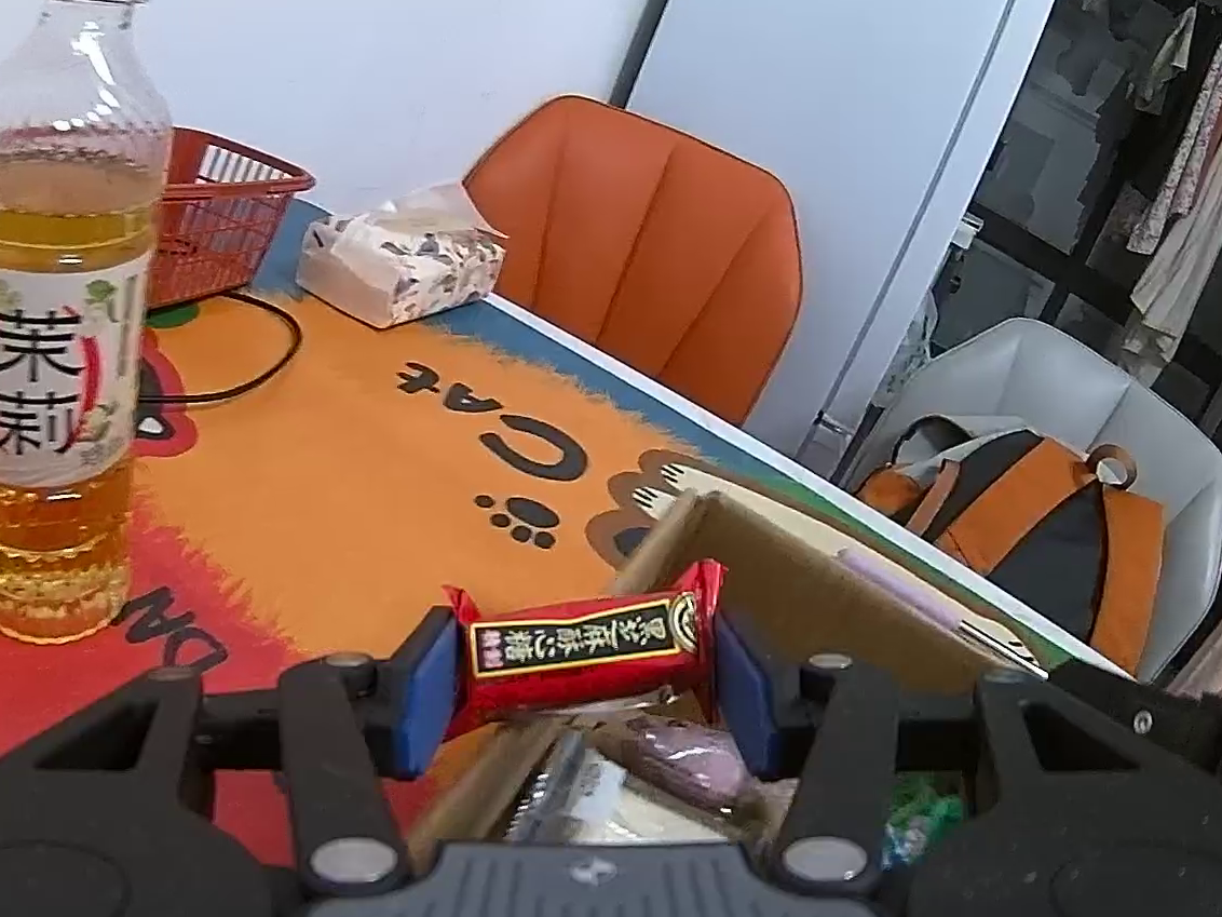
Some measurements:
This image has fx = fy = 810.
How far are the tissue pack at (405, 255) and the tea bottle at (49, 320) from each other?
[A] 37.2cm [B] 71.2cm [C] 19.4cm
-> A
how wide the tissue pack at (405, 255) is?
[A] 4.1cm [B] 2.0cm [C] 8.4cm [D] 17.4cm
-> C
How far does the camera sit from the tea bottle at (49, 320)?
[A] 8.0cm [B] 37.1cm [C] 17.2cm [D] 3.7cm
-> C
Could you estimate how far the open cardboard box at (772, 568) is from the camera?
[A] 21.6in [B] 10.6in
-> B
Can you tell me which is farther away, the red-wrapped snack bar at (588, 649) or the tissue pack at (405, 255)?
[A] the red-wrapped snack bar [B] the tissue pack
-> B
